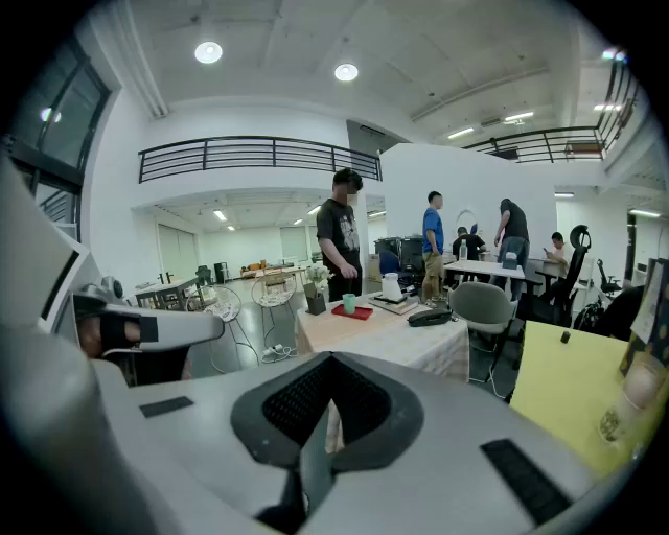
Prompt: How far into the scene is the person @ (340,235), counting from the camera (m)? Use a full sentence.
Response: The distance between the camera and the person @ (340,235) comes out to 1.29 meters.

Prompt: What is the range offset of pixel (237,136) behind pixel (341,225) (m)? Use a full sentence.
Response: The front-to-back separation from pixel (341,225) back to pixel (237,136) is 1.08 meters.

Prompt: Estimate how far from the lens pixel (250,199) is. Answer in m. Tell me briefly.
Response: Pixel (250,199) lies at roughly 3.32 meters from the camera.

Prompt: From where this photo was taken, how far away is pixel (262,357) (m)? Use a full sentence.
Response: In this image, the depth of pixel (262,357) is roughly 1.41 meters.

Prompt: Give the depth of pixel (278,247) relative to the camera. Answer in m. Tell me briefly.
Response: The distance between the lens and pixel (278,247) is 5.55 meters.

